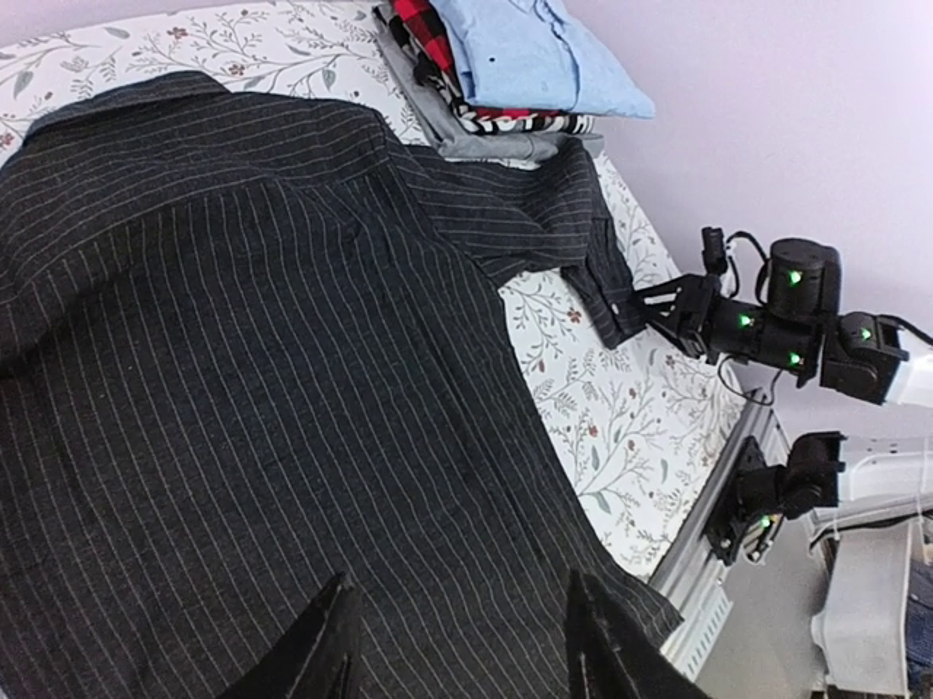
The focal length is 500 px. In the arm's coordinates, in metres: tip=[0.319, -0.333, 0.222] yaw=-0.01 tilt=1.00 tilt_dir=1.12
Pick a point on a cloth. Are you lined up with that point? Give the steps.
Cloth: at (264, 392)
Where the gripper would land if lowered straight down: (262, 555)
Gap right in the picture ≈ -0.010 m
Gap up in the picture ≈ 0.100 m
Picture right, in the arm's axes = (cos(yaw), sin(yaw)) = (cos(-0.01), sin(-0.01)) = (1.000, -0.010)
Picture up, in the arm's axes = (-sin(yaw), cos(yaw)) = (0.010, 1.000)
Move = gap right × picture right + gap up × picture up = -0.010 × (1.000, -0.010) + 0.100 × (0.010, 1.000) = (-0.009, 0.100) m
New position = tip + move = (0.319, -0.333) + (-0.009, 0.100) = (0.310, -0.233) m
Length of the move = √((-0.009)² + 0.100²) = 0.100 m
Lined up (within 0.02 m)? 0.100 ≥ 0.02, so no
